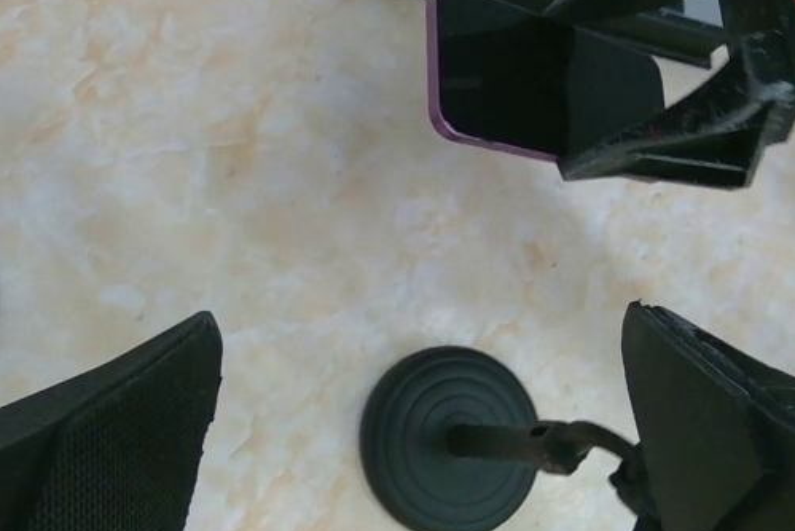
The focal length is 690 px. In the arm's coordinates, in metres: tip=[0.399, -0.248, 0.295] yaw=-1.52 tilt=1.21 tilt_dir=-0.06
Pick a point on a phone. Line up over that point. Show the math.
Phone: at (539, 86)
Spot straight below the gripper: (296, 411)
Offset right in the picture ~ 0.084 m
Offset up in the picture ~ 0.134 m
Picture right, in the arm's axes = (cos(yaw), sin(yaw)) = (cos(-1.52), sin(-1.52)) = (0.051, -0.999)
Picture up, in the arm's axes = (-sin(yaw), cos(yaw)) = (0.999, 0.051)
Move = offset right * picture right + offset up * picture up = 0.084 * (0.051, -0.999) + 0.134 * (0.999, 0.051) = (0.138, -0.077) m
Target = tip + move = (0.399, -0.248) + (0.138, -0.077) = (0.537, -0.325) m
Distance to move = sqrt(0.138**2 + (-0.077)**2) = 0.158 m
Lined up to begin with (within 0.02 m)? 0.158 >= 0.02, so no
